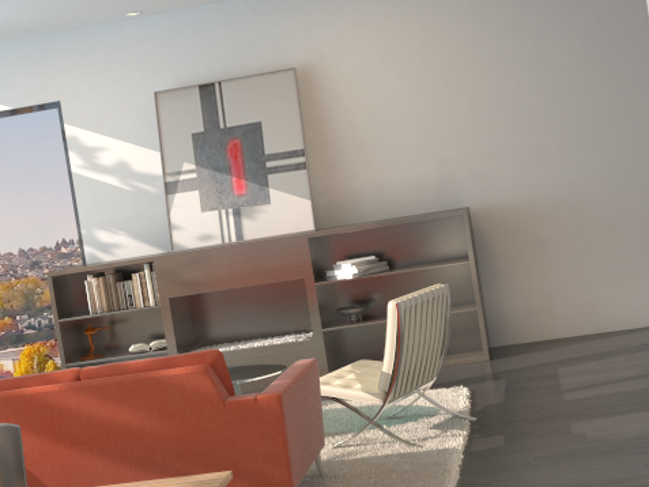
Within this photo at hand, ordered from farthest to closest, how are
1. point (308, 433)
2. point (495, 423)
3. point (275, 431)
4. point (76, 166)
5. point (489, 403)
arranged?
point (76, 166)
point (489, 403)
point (495, 423)
point (308, 433)
point (275, 431)

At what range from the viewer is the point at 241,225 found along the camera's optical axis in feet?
31.9

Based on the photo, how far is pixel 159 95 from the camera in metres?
9.98

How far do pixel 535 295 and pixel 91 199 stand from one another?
3.81m

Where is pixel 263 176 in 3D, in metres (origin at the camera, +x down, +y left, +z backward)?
(-0.55, 0.50, -9.75)

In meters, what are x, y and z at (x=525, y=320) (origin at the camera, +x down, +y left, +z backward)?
(0.62, -1.63, -9.78)

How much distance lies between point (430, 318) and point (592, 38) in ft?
12.3

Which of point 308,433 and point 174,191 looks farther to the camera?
point 174,191

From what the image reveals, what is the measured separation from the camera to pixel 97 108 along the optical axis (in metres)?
10.2

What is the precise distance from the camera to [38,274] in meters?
10.5

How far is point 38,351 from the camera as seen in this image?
34.5 ft

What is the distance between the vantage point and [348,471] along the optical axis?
6145 millimetres

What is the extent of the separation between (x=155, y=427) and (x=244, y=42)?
5315 millimetres

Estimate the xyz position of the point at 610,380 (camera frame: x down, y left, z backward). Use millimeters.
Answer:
(866, -1811, -7672)

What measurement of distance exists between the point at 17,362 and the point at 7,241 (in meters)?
1.06

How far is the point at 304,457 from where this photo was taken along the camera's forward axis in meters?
5.57

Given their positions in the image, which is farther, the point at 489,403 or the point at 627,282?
the point at 627,282

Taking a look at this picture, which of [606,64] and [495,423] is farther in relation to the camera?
[606,64]

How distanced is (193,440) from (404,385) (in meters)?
1.72

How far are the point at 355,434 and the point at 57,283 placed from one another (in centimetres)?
399

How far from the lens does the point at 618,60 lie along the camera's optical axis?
31.3ft

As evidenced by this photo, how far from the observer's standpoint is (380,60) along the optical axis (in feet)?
32.2

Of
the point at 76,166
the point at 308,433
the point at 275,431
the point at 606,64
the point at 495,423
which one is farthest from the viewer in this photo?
the point at 76,166
